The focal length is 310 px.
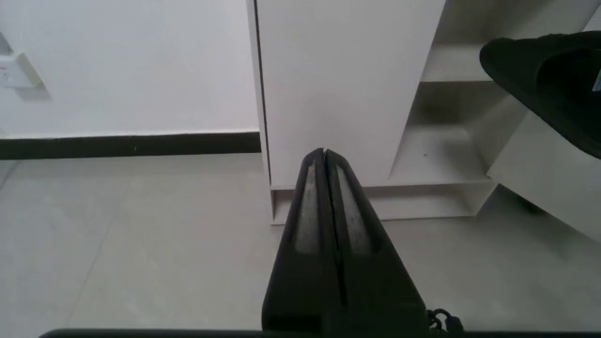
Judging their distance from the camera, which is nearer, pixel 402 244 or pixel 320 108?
pixel 320 108

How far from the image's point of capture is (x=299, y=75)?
1.641 ft

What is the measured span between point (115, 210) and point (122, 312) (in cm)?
28.5

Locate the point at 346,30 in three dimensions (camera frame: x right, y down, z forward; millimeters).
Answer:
(72, -214, 456)

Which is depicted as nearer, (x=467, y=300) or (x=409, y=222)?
(x=467, y=300)

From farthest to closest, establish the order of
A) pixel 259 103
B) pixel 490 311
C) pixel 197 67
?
1. pixel 197 67
2. pixel 490 311
3. pixel 259 103

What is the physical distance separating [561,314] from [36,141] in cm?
142.5

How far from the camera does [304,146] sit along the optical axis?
1.987 feet

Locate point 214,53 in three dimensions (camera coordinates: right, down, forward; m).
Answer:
(-0.209, -0.300, 0.765)

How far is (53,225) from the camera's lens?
78.5cm

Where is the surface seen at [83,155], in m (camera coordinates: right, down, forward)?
(-0.657, -0.056, 0.932)

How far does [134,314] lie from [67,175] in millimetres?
516

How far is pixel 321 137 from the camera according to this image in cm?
59.5

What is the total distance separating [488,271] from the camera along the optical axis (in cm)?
72.8

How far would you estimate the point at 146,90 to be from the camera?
81.7 centimetres

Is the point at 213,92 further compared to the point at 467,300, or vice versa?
the point at 213,92

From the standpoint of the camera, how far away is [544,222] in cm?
82.4

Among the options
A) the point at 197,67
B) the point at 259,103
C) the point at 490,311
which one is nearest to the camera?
the point at 259,103

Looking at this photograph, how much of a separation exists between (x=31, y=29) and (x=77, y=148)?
13.33 inches

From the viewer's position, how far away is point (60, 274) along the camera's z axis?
699 millimetres

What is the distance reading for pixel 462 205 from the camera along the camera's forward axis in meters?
0.829

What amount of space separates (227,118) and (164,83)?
7.43 inches

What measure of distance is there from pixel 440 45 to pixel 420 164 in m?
0.279
